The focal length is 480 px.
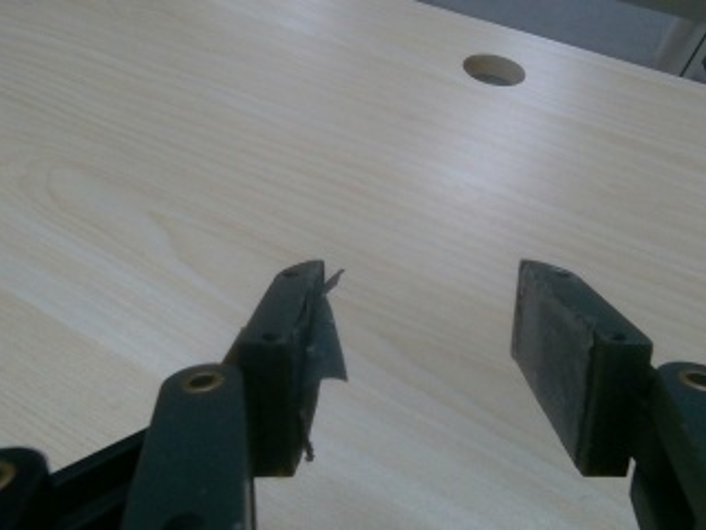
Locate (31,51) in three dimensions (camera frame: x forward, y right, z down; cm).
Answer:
(35.5, -23.1, -15.4)

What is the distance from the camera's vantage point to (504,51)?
0.389 m

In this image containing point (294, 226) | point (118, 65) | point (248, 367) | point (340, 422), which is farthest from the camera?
point (118, 65)

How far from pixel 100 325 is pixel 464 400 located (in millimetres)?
161

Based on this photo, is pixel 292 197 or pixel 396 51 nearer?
pixel 292 197

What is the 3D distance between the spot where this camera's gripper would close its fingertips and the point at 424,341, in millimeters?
108

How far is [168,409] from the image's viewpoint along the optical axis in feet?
0.211

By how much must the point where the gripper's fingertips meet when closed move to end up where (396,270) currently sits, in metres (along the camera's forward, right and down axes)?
(0.128, 0.007, -0.004)

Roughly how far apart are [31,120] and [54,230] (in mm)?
103

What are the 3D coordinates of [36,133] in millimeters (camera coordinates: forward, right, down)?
(297, -190, -79)

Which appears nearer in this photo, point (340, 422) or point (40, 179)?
point (340, 422)

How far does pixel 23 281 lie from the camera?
0.750 feet

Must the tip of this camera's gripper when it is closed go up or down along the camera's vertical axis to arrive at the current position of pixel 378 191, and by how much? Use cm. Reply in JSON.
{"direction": "up", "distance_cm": 4.9}

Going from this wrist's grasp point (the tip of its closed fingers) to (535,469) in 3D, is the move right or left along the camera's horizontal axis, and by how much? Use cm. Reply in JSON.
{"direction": "right", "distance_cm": 5.6}

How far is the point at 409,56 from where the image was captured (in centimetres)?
37.7

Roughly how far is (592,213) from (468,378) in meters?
0.136

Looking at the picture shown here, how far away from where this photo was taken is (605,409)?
0.071 m

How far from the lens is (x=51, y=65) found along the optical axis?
13.60 inches

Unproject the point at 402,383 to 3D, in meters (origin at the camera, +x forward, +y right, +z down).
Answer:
(0.202, 0.021, 0.050)

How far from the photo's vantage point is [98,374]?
201mm

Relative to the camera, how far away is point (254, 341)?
0.241 ft

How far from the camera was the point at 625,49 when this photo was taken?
1.676 meters

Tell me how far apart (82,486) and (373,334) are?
16.1 cm

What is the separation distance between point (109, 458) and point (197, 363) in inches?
5.74

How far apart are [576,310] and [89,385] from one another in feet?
0.628

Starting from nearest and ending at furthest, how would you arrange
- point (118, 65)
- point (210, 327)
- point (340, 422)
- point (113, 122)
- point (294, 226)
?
point (340, 422), point (210, 327), point (294, 226), point (113, 122), point (118, 65)

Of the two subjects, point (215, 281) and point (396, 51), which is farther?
point (396, 51)
